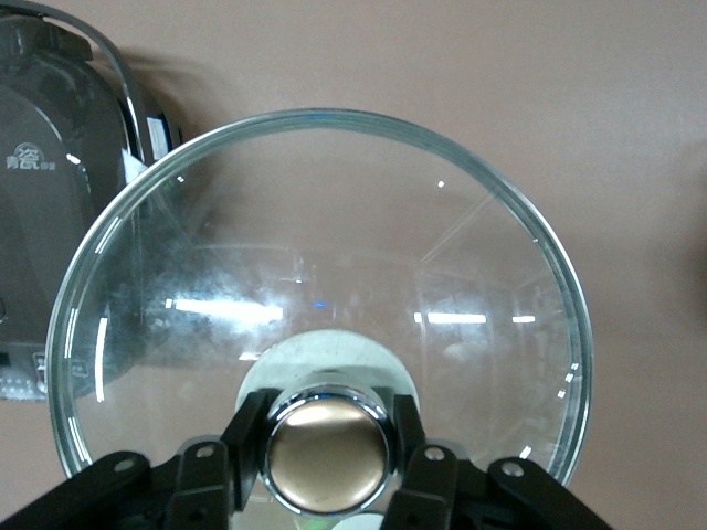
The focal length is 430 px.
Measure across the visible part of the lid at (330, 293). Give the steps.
Real size ≈ 23.2 cm
Edge pixels: (61, 289), (582, 298)
Apparent size = √((582 - 61)² + (298 - 289)²) = 521 px
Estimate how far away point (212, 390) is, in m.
0.207
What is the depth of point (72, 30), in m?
0.447
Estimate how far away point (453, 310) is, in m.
0.217
